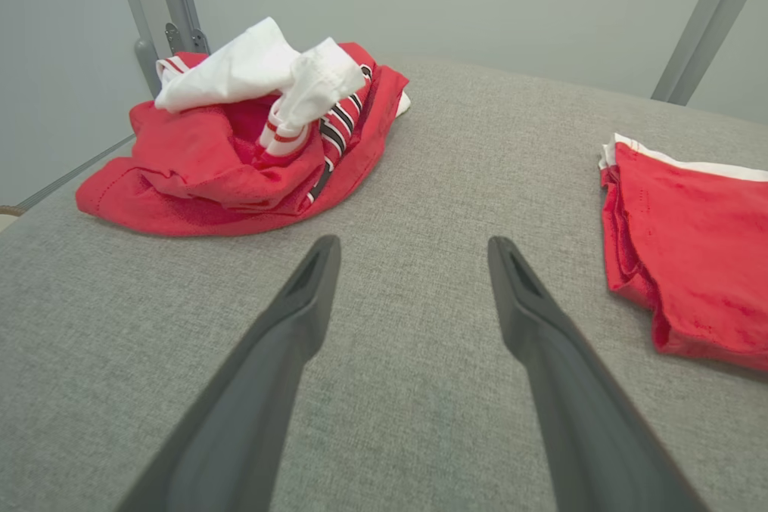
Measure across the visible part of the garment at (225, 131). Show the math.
Actual size: about 12.3 cm
Opposite edges: (161, 91), (338, 202)
Size in the image = sqrt((338 - 161)^2 + (202 - 91)^2) = 209 px
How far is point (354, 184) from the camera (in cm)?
22.1
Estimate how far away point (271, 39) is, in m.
0.203
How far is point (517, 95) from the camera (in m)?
0.348
